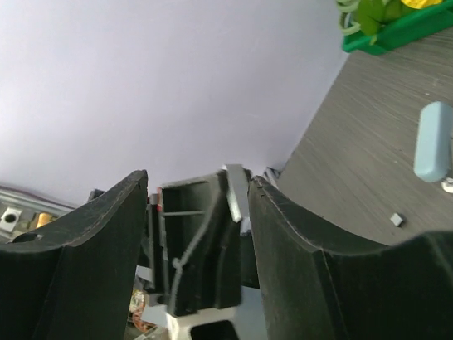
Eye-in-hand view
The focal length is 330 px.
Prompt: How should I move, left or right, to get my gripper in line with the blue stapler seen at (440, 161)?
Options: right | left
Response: right

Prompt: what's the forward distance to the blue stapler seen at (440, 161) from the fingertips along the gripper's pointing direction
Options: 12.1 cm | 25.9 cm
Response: 12.1 cm

